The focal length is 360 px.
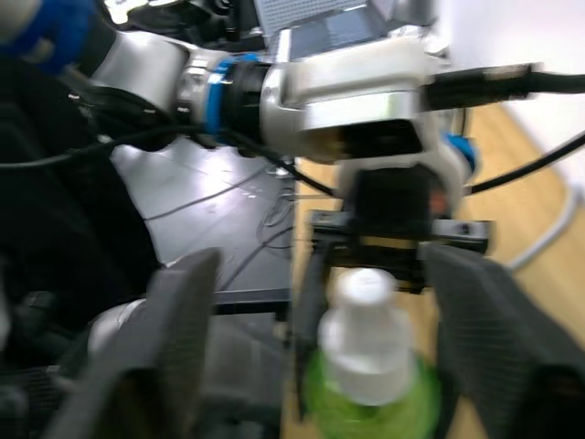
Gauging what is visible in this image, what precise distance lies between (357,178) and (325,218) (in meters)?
0.024

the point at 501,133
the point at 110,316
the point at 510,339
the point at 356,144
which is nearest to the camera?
the point at 510,339

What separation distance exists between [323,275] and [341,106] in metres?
0.076

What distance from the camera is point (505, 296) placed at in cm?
7.1

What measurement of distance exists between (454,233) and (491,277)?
0.239ft

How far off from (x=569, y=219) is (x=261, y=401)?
38.0cm

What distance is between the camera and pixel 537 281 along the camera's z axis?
0.312 metres

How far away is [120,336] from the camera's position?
6.8cm

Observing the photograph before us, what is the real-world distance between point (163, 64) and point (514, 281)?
8.73 inches

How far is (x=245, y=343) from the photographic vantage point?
419 mm

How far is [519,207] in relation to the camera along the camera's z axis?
1.228 feet

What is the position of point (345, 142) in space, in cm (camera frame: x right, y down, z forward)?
(2.0, -2.8, 12.9)

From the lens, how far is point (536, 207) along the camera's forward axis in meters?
0.369

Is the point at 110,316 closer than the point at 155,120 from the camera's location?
No

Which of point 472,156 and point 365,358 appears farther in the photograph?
point 472,156

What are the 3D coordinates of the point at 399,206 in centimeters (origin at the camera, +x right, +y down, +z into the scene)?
(4.6, -0.6, 15.1)

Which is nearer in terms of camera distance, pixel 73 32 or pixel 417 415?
pixel 417 415

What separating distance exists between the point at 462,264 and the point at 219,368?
34.4 centimetres

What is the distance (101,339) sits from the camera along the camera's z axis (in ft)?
1.120

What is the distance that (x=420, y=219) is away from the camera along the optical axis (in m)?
0.145

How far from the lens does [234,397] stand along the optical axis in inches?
15.13

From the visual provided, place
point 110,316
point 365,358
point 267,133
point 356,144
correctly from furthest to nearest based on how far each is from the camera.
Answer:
point 110,316
point 267,133
point 356,144
point 365,358

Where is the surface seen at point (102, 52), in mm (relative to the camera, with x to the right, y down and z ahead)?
(-112, -101, 211)
